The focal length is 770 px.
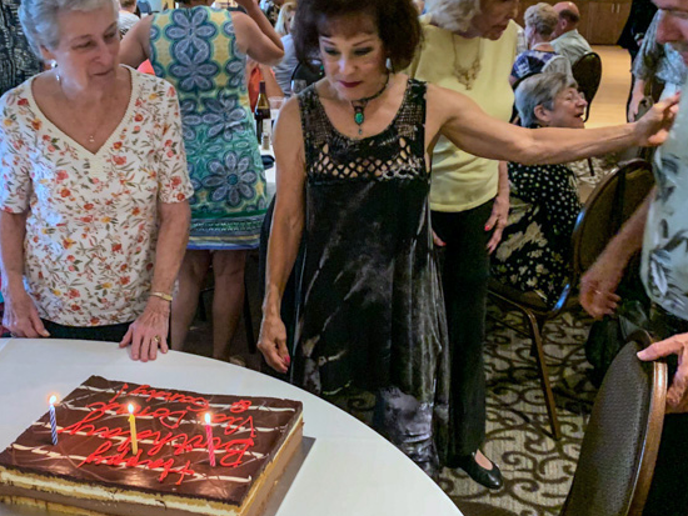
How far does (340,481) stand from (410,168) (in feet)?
2.58

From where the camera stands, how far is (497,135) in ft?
6.00

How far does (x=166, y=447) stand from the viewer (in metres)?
1.14

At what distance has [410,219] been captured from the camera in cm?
177

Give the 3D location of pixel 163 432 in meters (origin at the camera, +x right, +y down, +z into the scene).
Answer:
(-0.28, 0.27, 1.18)

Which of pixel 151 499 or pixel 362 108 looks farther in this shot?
pixel 362 108

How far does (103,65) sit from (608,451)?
130 centimetres

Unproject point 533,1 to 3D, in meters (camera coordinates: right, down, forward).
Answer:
(3.40, -4.62, 13.97)

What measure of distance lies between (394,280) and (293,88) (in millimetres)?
2416

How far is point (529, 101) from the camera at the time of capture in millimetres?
3152

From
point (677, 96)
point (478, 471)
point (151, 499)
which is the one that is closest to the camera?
point (151, 499)

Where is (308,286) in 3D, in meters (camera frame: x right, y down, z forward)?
(-0.09, 0.07, 1.84)

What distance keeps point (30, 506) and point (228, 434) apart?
0.30 meters

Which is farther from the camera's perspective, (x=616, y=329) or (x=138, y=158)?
(x=616, y=329)

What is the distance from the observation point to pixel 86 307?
1.82 m

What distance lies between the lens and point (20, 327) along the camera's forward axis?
1745 mm

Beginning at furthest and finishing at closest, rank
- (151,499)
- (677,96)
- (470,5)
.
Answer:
(470,5), (677,96), (151,499)

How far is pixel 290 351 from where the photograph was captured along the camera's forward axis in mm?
2018

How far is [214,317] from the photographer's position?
9.71 feet

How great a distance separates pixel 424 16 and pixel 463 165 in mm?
501

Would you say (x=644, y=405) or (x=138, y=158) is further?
(x=138, y=158)

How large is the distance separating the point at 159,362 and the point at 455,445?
4.23 feet

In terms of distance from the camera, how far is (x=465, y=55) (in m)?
2.23
